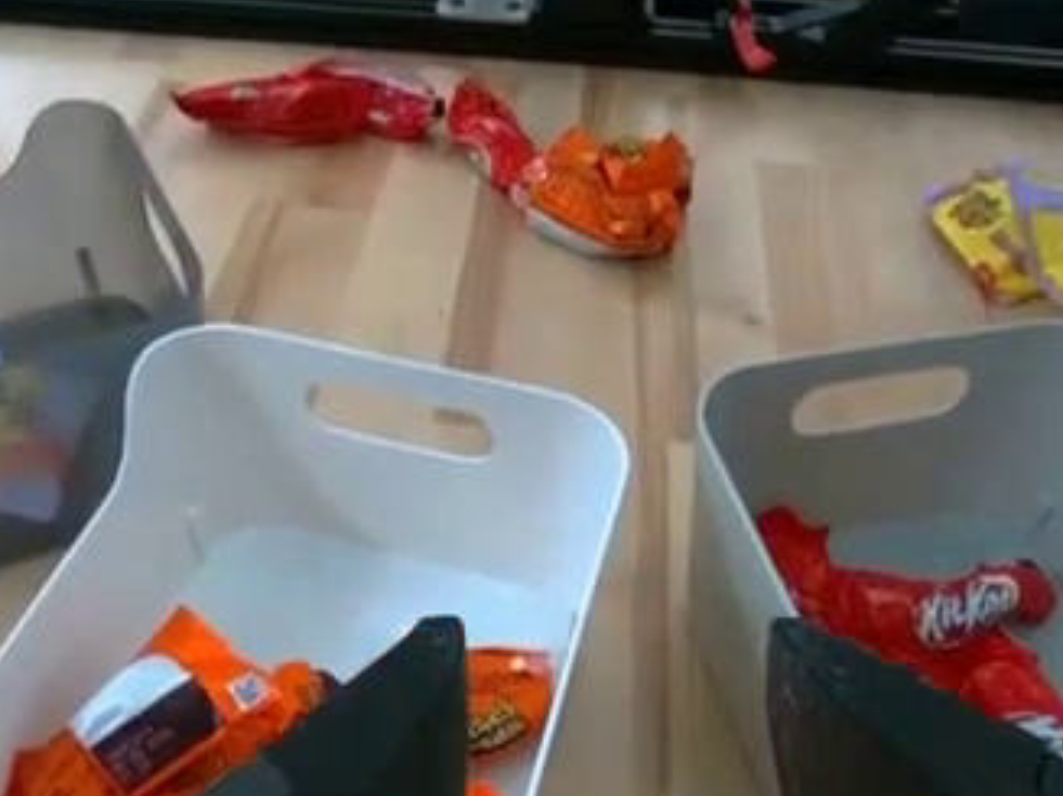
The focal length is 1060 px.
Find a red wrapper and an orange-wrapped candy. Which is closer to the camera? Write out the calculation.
Red wrapper: pixel (333, 99), depth ≈ 50.2 cm
Orange-wrapped candy: pixel (196, 709), depth ≈ 26.5 cm
Comparison: 26.5 < 50.2
Closer: orange-wrapped candy
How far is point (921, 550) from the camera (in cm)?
34.9
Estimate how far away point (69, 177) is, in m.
0.39
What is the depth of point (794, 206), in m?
0.49
